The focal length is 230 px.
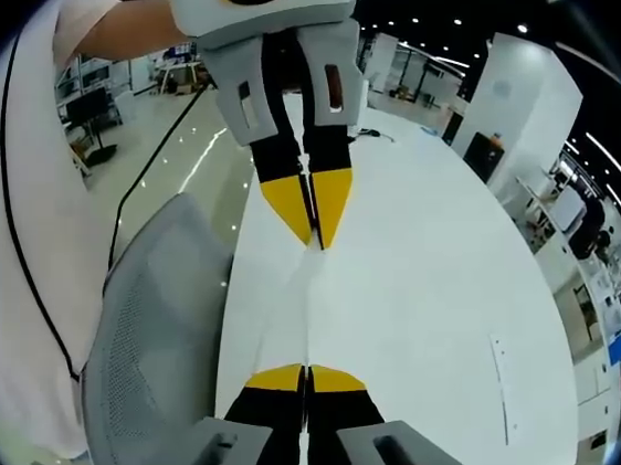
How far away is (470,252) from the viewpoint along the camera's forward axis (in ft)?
1.887

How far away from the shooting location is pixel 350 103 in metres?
0.101

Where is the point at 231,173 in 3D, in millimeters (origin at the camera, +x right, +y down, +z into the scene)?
(-825, -630, 2313)

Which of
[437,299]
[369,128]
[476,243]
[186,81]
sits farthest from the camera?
[186,81]

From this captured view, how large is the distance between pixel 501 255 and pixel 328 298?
667mm

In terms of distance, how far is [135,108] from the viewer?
350.1 cm

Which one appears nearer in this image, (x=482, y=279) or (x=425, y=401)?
(x=425, y=401)

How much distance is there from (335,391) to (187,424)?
27.9 centimetres

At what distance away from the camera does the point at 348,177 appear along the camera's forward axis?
0.378 ft

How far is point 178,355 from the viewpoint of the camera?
9.83 inches

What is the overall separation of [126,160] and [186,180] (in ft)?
3.678

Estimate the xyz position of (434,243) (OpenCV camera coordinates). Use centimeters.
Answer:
(33.4, 2.4, 56.5)

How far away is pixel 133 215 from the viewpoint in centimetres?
168.1

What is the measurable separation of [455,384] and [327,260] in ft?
1.201

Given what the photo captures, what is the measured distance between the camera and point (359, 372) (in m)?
0.313

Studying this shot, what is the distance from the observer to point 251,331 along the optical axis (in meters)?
0.333

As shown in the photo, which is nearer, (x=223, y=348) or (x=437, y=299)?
(x=223, y=348)
